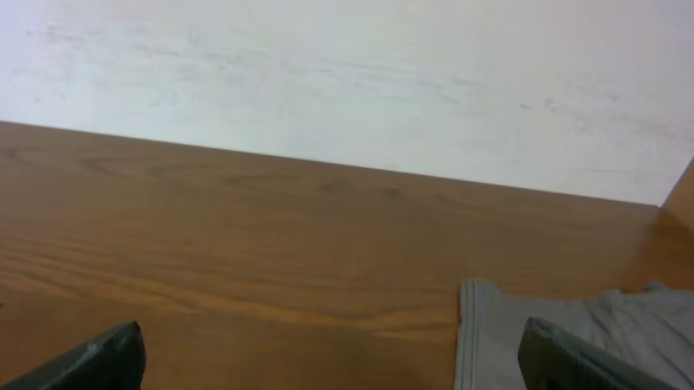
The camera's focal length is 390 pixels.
**Question:** Sideways move to line up with the grey fabric at (648, 325), please.
**Answer:** 11.7 inches to the right or so.

**Question:** Report the distance the grey fabric at (648, 325) lies ahead of the fingertips along the gripper's heading.
**Answer:** 8.3 inches in the pointing direction.

